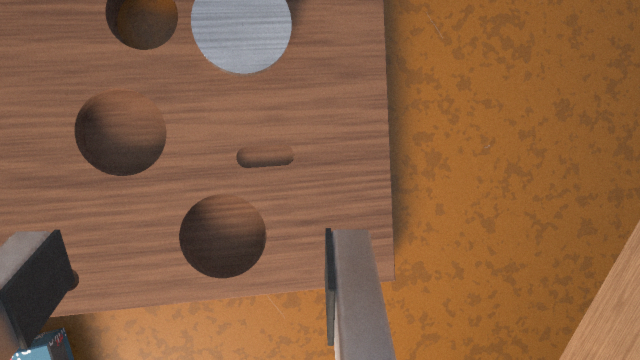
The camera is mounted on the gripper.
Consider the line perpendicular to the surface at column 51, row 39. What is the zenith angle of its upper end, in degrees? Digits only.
0

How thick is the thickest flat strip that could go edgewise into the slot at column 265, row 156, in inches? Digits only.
0.5

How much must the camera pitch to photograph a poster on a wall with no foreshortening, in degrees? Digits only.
80

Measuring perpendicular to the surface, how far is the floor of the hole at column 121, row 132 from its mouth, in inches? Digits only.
0.5

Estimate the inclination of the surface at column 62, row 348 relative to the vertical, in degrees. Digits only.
0

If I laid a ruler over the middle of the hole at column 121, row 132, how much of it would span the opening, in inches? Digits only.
1.8

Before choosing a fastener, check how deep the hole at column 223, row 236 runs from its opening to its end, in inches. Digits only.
0.7

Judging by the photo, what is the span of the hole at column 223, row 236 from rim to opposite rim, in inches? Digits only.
1.9

